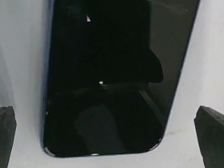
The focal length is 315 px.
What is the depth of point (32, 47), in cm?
15.0
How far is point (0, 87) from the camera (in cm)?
15.3
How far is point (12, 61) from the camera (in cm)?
15.0
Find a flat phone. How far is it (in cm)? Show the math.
Position in the image: (127, 5)
Opposite edges: (51, 15), (194, 23)
Span in the image = sqrt((194 - 51)**2 + (23 - 15)**2) = 143 px
Physical span ~ 7.2 cm
Distance from the camera = focal length * physical span / span in the image = 315 * 7.2 / 143 = 15.9 cm
